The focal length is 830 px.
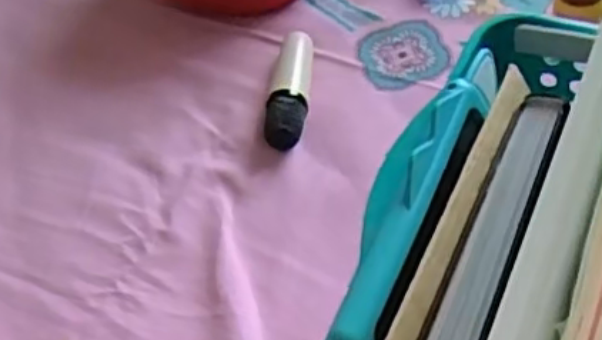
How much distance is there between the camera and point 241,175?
70.8 centimetres

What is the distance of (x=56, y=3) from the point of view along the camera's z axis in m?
0.88

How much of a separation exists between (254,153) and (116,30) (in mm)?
225

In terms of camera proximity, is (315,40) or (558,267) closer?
(558,267)

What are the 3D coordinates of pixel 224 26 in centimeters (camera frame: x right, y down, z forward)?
(-7.6, -14.2, 82.5)

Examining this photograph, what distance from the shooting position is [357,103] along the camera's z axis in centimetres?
74.7

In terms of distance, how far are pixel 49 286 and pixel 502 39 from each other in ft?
1.29

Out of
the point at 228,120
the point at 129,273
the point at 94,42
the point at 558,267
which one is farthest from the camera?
the point at 94,42

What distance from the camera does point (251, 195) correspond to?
0.69 m

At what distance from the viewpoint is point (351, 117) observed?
734mm

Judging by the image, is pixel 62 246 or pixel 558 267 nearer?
pixel 558 267

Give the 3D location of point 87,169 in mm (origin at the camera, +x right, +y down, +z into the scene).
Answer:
(-187, -1, 728)

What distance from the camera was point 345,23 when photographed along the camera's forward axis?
81.1cm

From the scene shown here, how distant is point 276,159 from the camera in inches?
28.13

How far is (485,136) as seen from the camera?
42.0cm

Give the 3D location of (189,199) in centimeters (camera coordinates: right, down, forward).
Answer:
(-9.4, 2.5, 69.7)

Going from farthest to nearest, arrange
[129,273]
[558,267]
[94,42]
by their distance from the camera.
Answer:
[94,42], [129,273], [558,267]

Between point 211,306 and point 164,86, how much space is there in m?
0.25

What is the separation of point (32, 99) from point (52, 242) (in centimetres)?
17.0

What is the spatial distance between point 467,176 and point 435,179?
0.051 feet

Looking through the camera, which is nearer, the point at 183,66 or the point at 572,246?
the point at 572,246

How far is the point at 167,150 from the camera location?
0.74 meters

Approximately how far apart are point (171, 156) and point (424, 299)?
1.323ft
